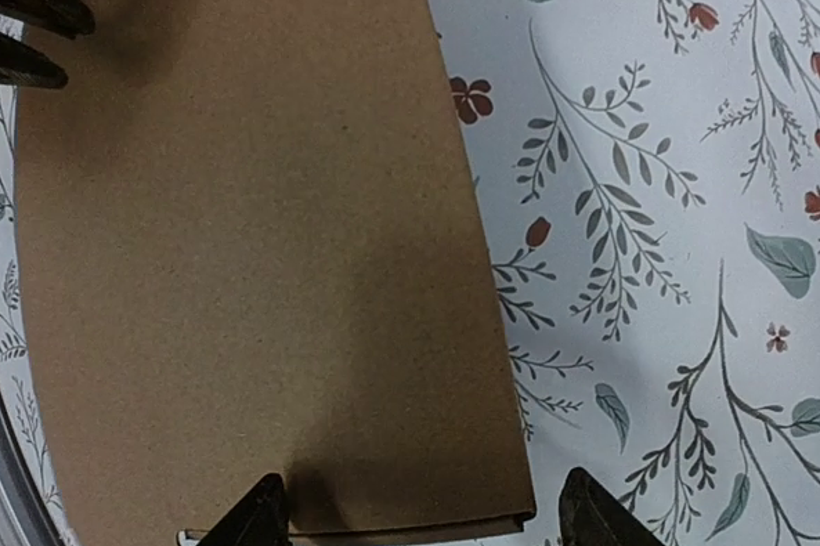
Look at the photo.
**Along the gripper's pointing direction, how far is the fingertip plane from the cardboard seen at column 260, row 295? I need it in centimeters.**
2.2 cm

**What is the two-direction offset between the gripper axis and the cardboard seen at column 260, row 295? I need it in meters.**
left: 0.035 m / up: 0.039 m

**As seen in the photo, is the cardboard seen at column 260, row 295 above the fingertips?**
yes

